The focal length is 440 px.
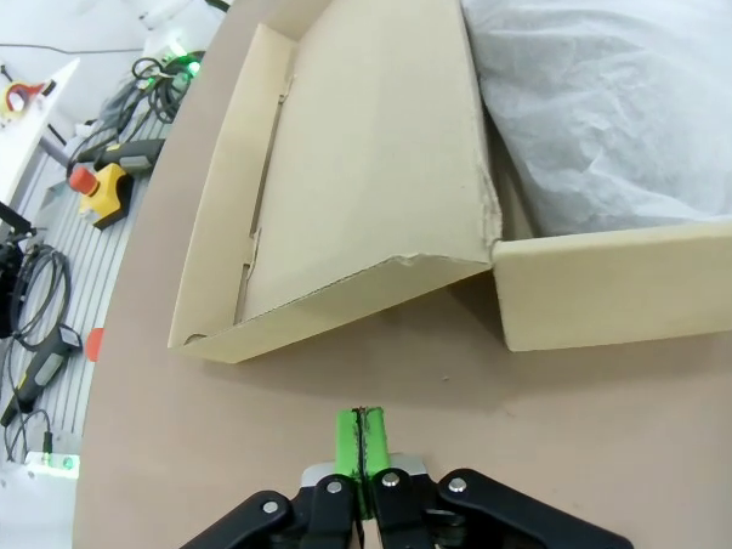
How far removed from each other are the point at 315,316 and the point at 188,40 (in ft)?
2.30

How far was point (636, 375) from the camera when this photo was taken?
0.20 m

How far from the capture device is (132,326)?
1.109ft

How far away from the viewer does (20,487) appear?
33.9cm

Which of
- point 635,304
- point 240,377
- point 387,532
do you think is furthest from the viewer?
point 240,377

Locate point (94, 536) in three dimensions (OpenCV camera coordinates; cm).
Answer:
(-22.3, 21.4, 26.6)

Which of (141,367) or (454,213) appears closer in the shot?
(454,213)

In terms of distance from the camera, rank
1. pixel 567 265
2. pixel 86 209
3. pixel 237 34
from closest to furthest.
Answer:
pixel 567 265 → pixel 237 34 → pixel 86 209

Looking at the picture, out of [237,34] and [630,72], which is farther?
[237,34]

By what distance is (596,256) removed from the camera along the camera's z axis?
0.12 metres

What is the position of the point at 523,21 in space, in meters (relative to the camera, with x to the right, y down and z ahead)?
(0.092, -0.147, 0.215)

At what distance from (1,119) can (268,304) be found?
47.80 inches

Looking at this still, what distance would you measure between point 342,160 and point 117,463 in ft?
0.93

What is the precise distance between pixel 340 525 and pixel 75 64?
1221 millimetres

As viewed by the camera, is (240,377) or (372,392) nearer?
(372,392)

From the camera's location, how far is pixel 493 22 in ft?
0.76

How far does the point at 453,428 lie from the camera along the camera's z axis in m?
0.22

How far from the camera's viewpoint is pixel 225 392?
279 mm

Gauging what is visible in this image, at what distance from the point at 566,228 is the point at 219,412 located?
23.7 centimetres

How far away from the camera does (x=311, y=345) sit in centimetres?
27.1

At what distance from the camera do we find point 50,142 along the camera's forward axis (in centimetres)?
100.3

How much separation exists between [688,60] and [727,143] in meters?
0.04

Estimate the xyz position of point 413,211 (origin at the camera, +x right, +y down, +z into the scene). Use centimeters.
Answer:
(1.7, -2.3, 16.0)
